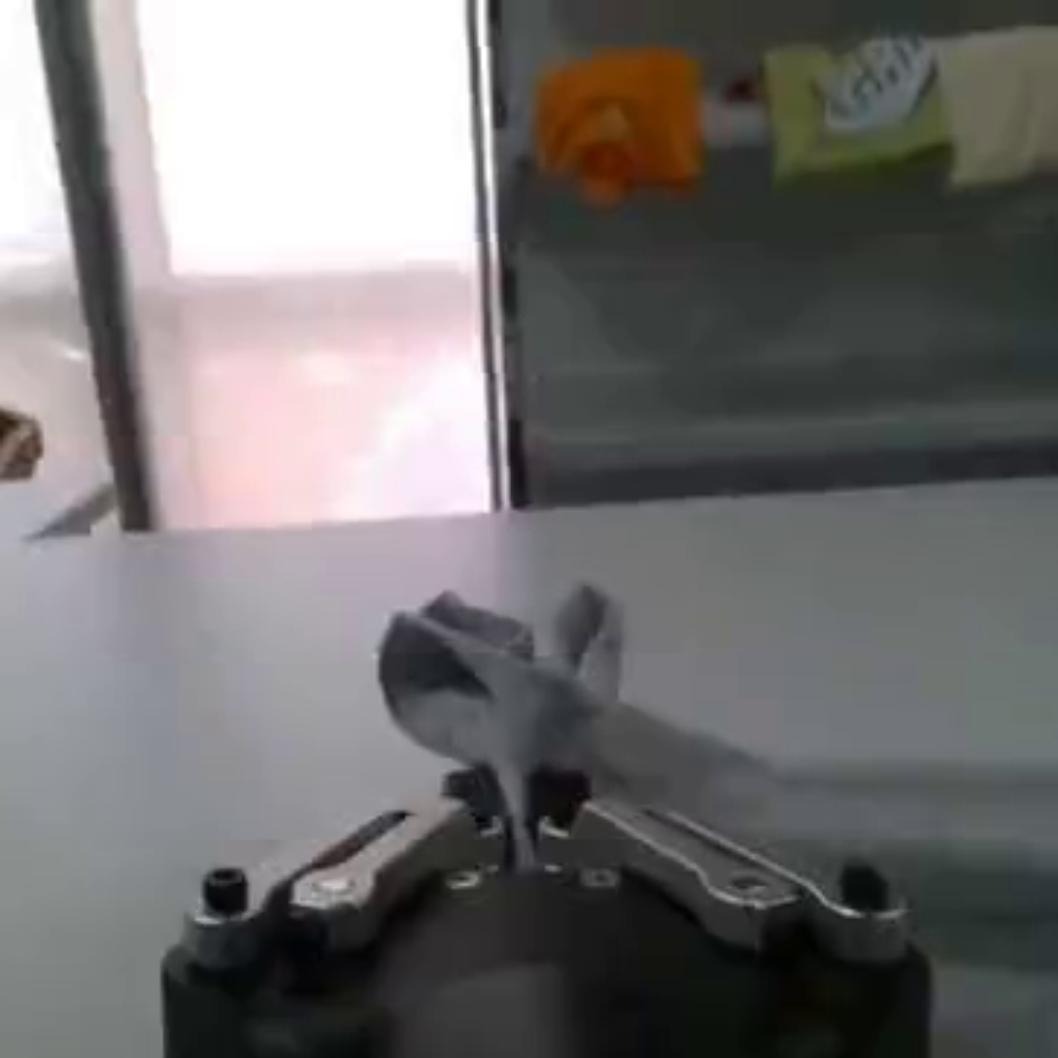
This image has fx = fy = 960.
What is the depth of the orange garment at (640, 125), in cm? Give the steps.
Physical size ≈ 17.8 cm
Opposite edges: (537, 125), (700, 125)
Size in pixels = 700 - 537 = 163 px
Distance from the camera = focal length × physical size / size in pixels = 960 × 17.8 / 163 = 104.8 cm
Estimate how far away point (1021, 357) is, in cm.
145.1
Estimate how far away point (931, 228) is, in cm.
144.3
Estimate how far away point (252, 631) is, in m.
0.47
